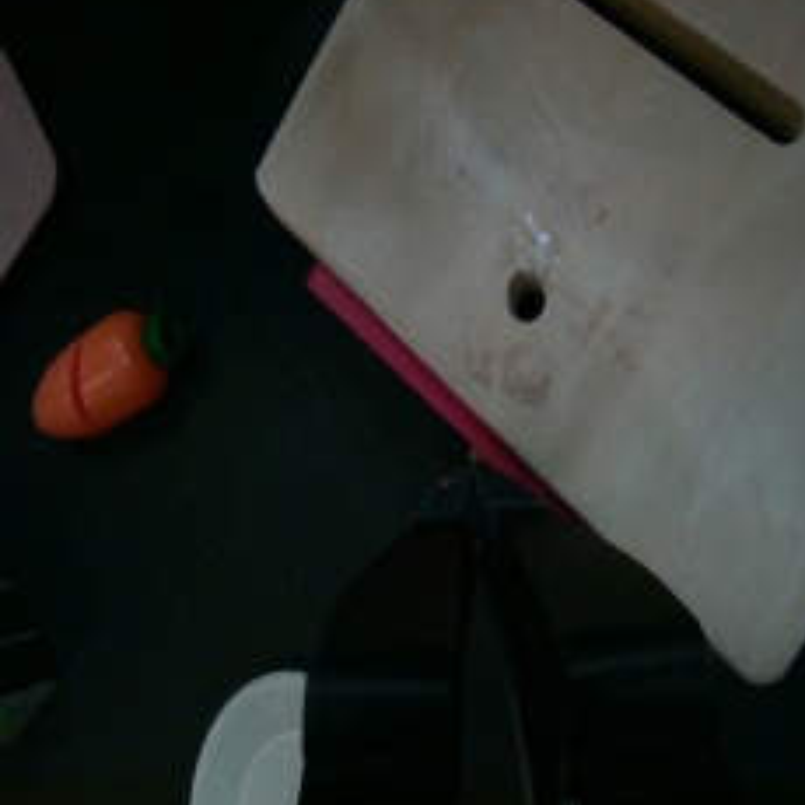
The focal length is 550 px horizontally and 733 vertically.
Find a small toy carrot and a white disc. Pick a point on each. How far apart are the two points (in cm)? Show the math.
Small toy carrot: pixel (106, 376), depth ~ 24.8 cm
White disc: pixel (250, 771), depth ~ 24.3 cm
Gap in the image plane ~ 14.8 cm
Depth gap = 24.8 - 24.3 = 0.5 cm
Straight-line distance = sqrt(gap in the image plane**2 + depth gap**2) = sqrt(14.8**2 + 0.5**2) = 14.8 cm
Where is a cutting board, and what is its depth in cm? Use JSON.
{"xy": [614, 225], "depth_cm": 12.1}
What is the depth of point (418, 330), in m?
0.129
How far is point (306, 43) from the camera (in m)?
0.272
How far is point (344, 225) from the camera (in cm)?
13.5
